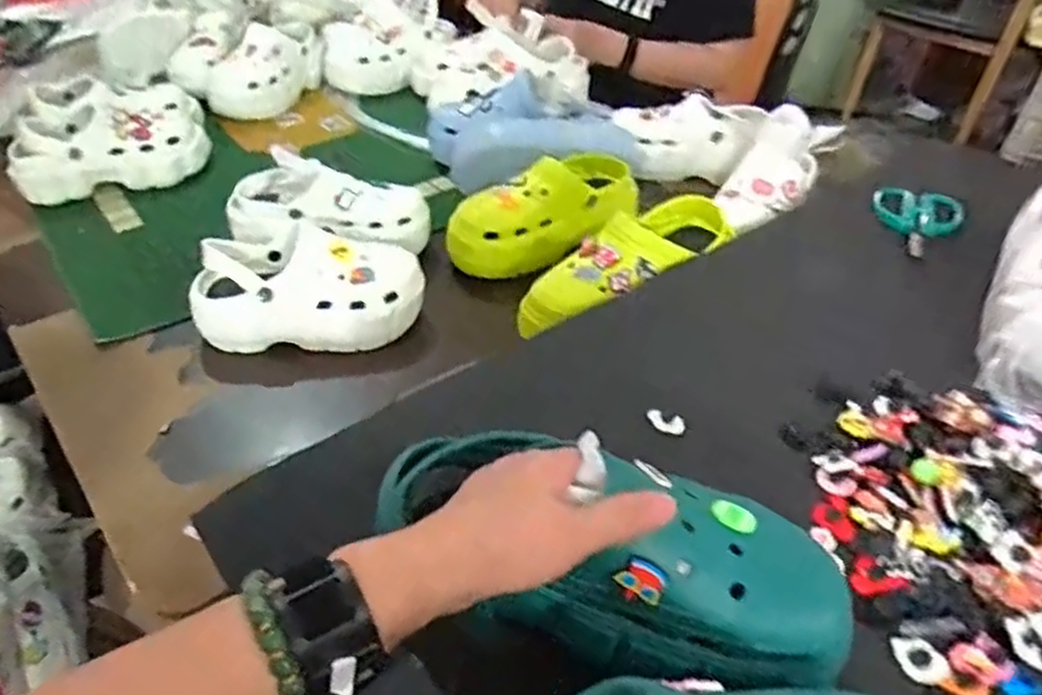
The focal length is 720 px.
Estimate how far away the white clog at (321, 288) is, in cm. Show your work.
Edges: (190, 286), (425, 286)
Real size parallel to the image plane ≈ 26.1 cm
Apparent size = 425 - 190 = 235 px
Distance = focal length × real size / apparent size = 720 × 26.1 / 235 = 80.0 cm
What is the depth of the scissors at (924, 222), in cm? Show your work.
Edges: (872, 211), (965, 211)
Real size parallel to the image plane ≈ 9.9 cm
Apparent size = 965 - 872 = 93 px
Distance = focal length × real size / apparent size = 720 × 9.9 / 93 = 76.6 cm
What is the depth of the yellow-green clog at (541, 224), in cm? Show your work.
Edges: (451, 262), (630, 167)
Real size parallel to the image plane ≈ 24.8 cm
Apparent size = √((630 - 451)² + (262 - 167)²) = 203 px
Distance = focal length × real size / apparent size = 720 × 24.8 / 203 = 88.0 cm
